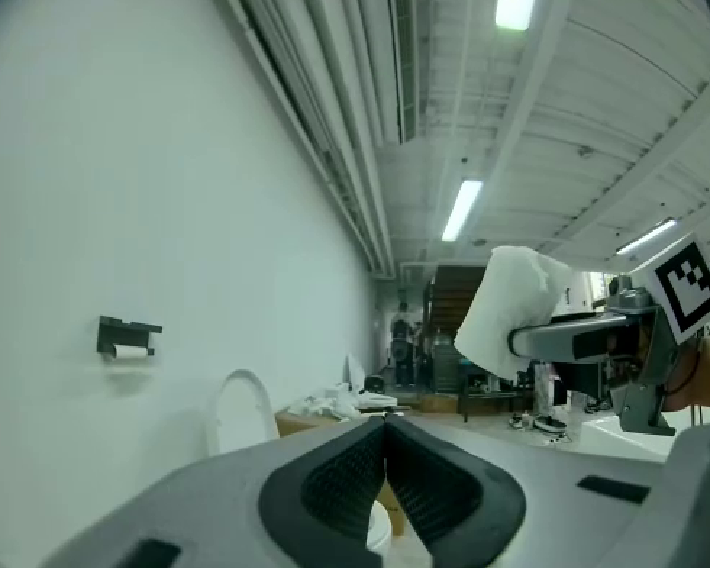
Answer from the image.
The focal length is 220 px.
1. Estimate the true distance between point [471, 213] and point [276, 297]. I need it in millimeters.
2542
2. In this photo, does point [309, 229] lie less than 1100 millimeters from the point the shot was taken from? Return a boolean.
false
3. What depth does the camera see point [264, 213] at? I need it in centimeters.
126.0
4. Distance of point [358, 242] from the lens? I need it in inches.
137.2
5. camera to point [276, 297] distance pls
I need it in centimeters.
137.5
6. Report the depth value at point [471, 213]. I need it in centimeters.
256.8
